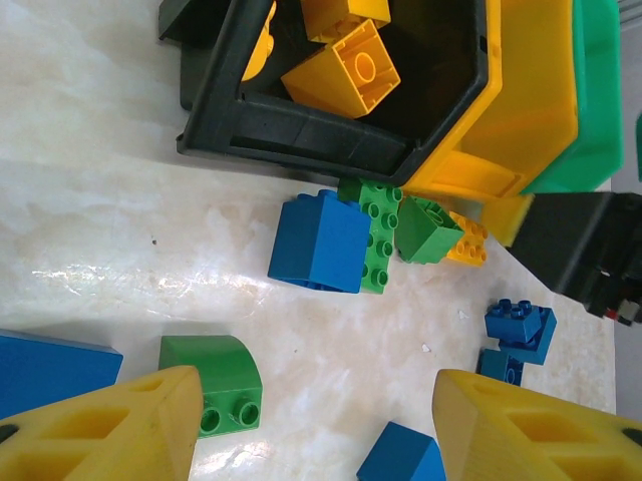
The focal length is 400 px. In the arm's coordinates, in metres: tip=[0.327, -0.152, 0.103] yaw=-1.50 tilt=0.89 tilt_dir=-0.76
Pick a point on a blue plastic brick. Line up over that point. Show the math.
Blue plastic brick: at (321, 241)
Where the gripper would land: (181, 345)
Offset right in the image ~ 0.051 m
Offset up in the image ~ 0.042 m
Image right, in the arm's axes = (cos(yaw), sin(yaw)) = (cos(-1.50), sin(-1.50)) = (0.071, -0.997)
Image up, in the arm's axes = (-sin(yaw), cos(yaw)) = (0.997, 0.071)
Move = offset right * image right + offset up * image up = 0.051 * (0.071, -0.997) + 0.042 * (0.997, 0.071) = (0.045, -0.048) m
Target = tip + move = (0.327, -0.152) + (0.045, -0.048) = (0.372, -0.200) m
Length of the move = sqrt(0.045**2 + (-0.048)**2) = 0.066 m
Already lined up (within 0.02 m)? 0.066 >= 0.02, so no
